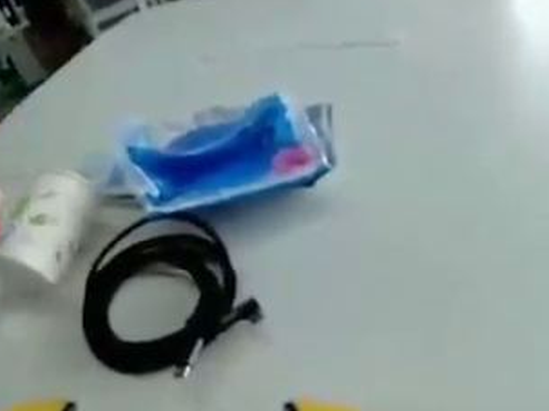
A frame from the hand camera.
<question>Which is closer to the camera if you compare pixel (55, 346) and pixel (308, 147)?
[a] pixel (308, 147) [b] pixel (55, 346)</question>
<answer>[b]</answer>
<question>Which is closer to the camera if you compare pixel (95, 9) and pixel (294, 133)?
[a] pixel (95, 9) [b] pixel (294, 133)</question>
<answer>[b]</answer>
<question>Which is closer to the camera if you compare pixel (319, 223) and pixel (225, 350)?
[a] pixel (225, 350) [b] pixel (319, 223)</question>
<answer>[a]</answer>
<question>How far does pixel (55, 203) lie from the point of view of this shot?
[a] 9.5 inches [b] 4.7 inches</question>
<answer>[a]</answer>
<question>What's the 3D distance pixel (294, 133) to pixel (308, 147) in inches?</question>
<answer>0.7 inches</answer>
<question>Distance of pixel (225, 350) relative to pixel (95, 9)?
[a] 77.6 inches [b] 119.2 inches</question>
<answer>[b]</answer>
